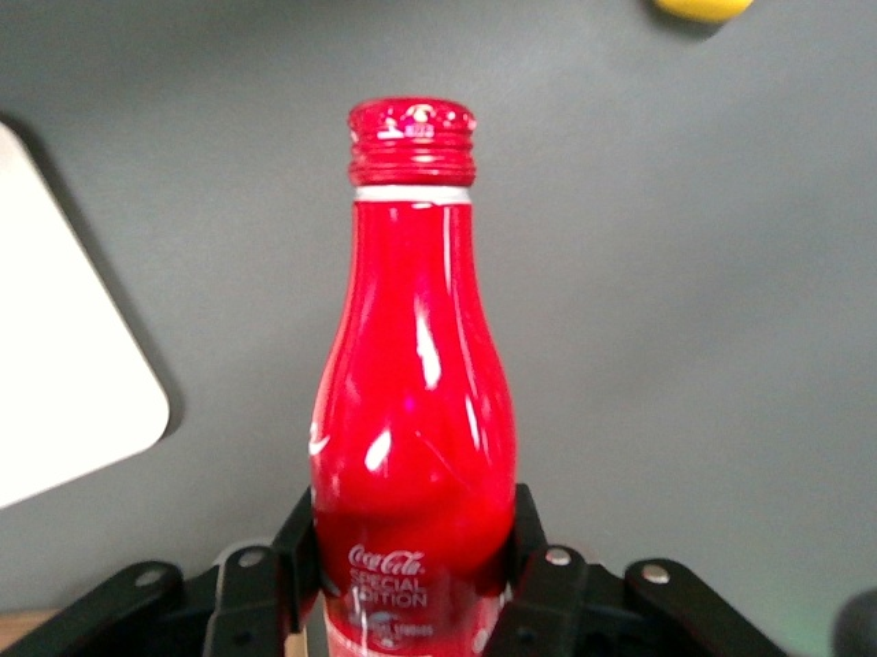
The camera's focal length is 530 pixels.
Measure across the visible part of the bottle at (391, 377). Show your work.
Physical size: about 4.1 cm
Edges: (324, 377), (503, 377)
Apparent size = 503 - 324 = 179 px
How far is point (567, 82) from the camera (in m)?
0.40
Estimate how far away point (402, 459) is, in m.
0.11
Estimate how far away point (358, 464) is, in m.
0.11
